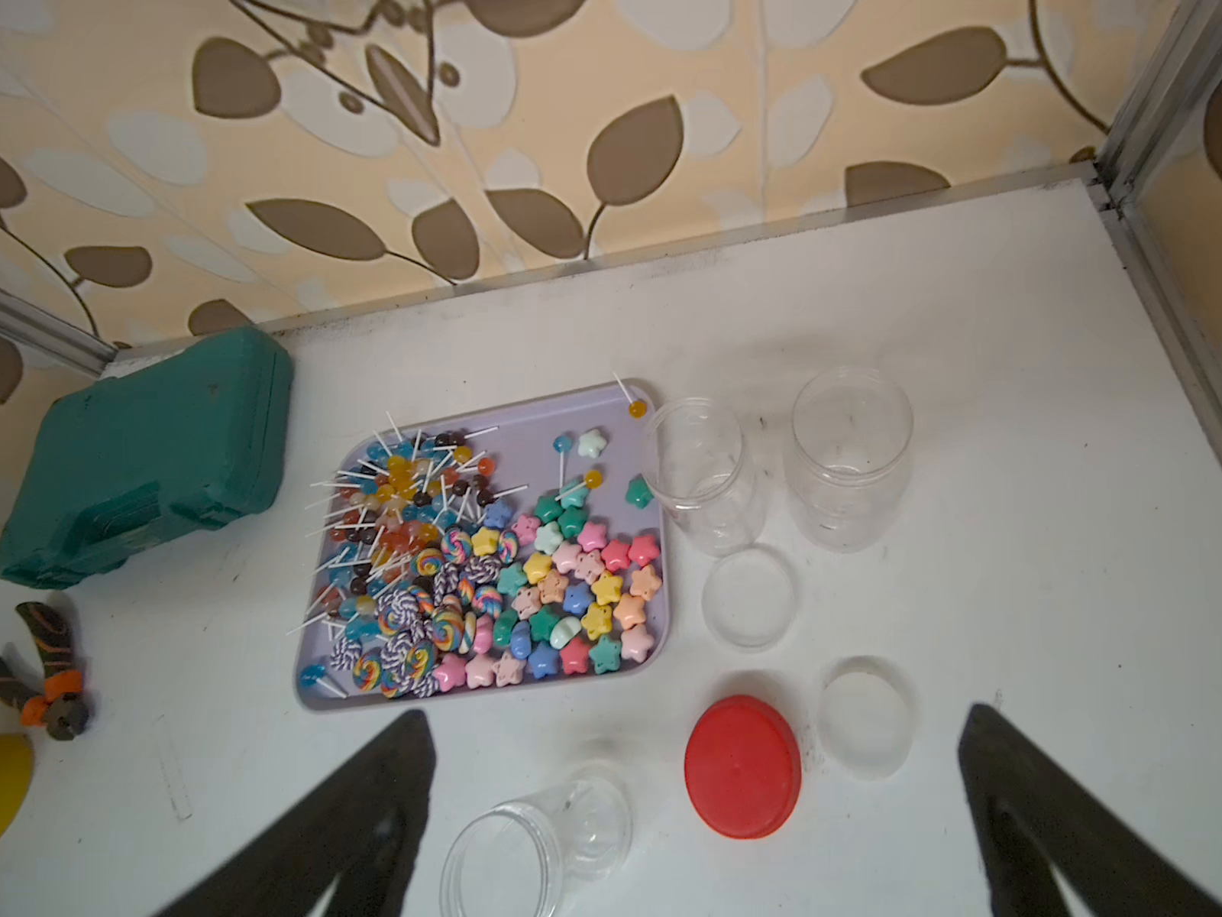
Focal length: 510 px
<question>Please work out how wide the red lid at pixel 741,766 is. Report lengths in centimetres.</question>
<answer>6.9 centimetres</answer>
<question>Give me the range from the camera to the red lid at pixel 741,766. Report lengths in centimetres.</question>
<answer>30.1 centimetres</answer>
